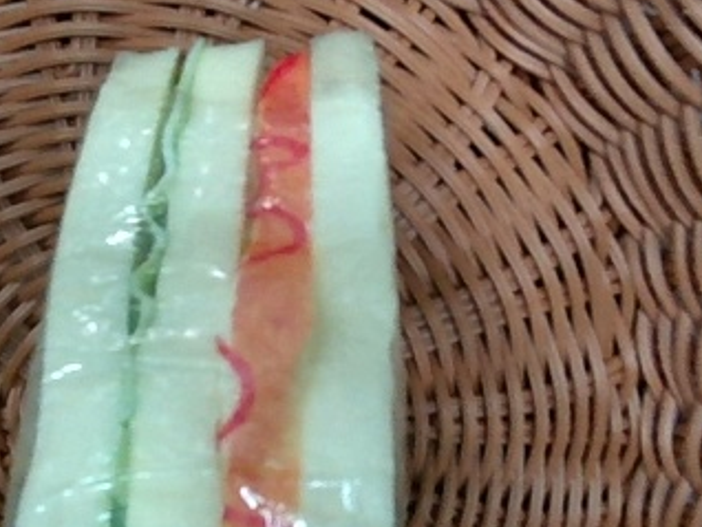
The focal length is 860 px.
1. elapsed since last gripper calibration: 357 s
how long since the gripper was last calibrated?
357 s
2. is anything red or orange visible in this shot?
Yes, there's a red-orange strip running down the item on the left.
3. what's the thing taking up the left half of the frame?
It's a sandwich that looks wrapped in clear plastic.
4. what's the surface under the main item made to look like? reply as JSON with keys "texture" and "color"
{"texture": "woven wicker", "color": "brown"}
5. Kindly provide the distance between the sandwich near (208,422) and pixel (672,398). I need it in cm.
11.1 cm.
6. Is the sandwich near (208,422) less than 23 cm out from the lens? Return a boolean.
True
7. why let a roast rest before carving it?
Resting lets the juices settle back into the meat, so less runs out when you cut it.
